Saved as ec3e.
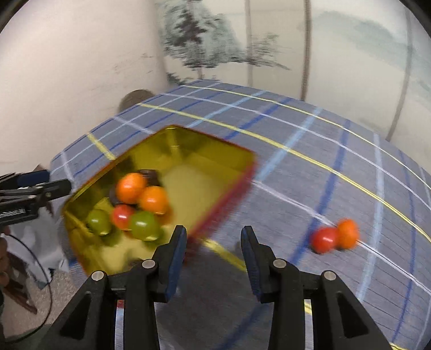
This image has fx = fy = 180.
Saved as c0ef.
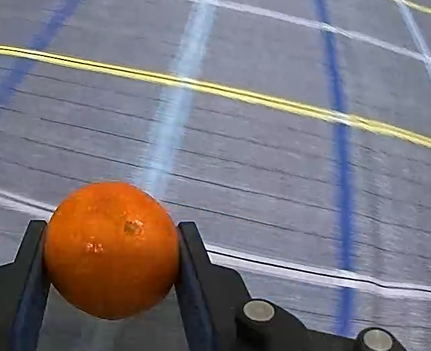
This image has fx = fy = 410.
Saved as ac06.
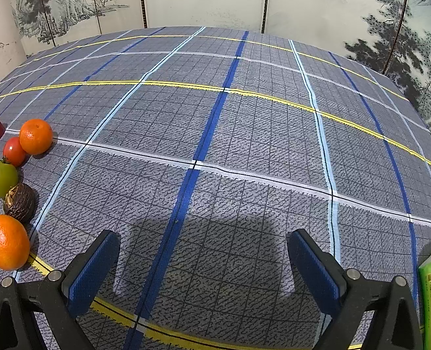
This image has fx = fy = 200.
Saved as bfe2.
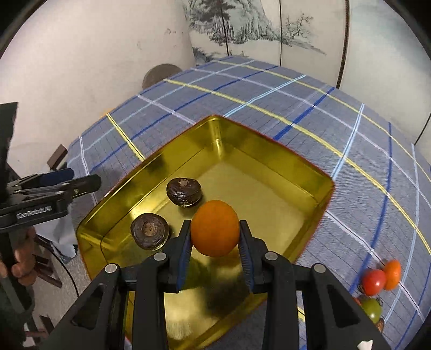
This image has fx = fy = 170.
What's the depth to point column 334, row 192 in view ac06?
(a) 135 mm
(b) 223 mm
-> a
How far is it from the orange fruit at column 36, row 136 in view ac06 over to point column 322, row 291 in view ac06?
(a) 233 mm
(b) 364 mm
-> a
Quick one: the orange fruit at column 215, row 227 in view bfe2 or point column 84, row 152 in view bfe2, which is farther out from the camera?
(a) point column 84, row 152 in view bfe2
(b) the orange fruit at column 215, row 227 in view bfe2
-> a
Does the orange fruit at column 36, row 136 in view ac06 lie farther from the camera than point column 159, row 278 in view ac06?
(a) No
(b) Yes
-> b
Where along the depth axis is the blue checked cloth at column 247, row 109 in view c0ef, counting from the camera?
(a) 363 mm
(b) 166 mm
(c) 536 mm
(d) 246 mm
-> d
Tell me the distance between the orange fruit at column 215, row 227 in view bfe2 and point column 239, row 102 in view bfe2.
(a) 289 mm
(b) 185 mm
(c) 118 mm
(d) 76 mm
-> a
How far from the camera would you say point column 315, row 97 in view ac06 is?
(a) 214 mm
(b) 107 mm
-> a
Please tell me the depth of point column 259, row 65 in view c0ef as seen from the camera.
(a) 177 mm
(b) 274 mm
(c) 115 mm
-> b
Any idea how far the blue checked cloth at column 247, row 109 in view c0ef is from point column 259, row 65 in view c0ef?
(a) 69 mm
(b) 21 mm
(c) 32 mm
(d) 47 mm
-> d
